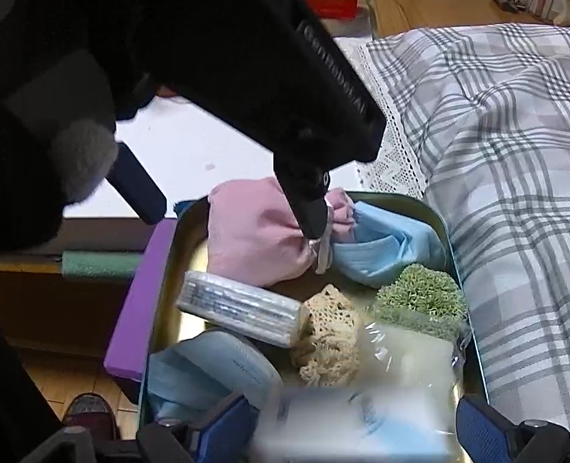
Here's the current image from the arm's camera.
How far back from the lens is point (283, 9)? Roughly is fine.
about 102 mm

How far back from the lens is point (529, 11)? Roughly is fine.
about 1935 mm

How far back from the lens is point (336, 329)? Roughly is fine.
about 268 mm

